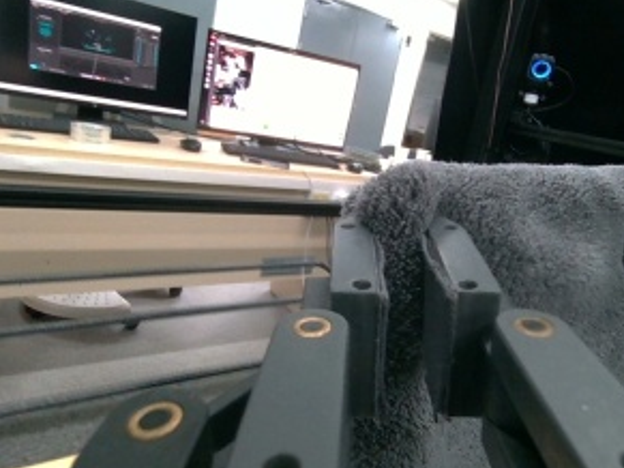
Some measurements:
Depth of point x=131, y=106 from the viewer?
163.4 centimeters

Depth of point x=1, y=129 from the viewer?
127.4 centimeters

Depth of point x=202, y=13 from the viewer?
182.6 centimeters

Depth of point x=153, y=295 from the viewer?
207.9 centimeters

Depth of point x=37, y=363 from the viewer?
155.3 centimeters

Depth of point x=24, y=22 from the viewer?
142.3 centimeters

